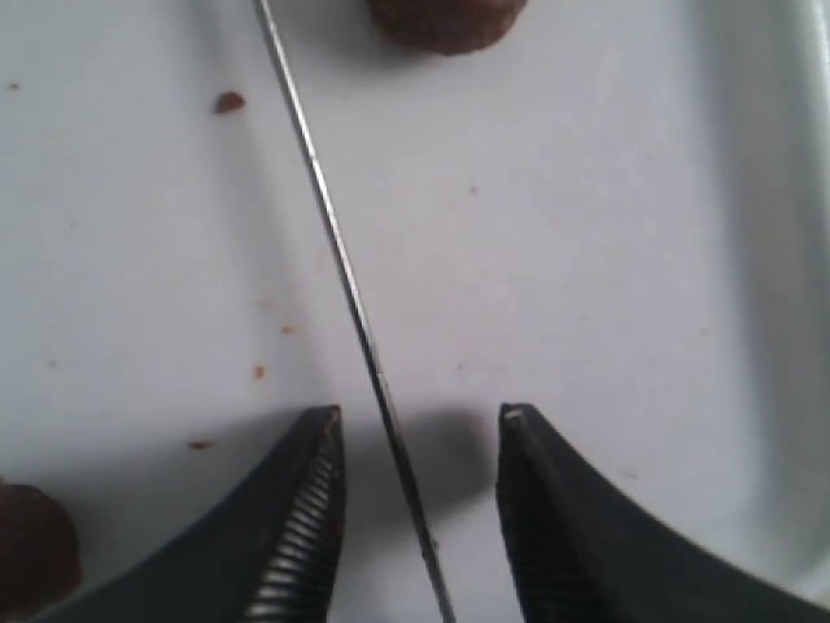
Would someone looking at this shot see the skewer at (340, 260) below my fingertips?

No.

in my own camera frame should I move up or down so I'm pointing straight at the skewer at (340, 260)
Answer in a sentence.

To be aimed dead at the skewer at (340, 260), I should move in my camera view up.

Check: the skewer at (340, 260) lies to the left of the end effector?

yes

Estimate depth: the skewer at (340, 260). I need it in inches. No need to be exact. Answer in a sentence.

The depth at the skewer at (340, 260) is 5 inches.

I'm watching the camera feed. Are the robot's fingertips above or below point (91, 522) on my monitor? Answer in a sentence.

The robot's fingertips appear above point (91, 522) in the camera image.

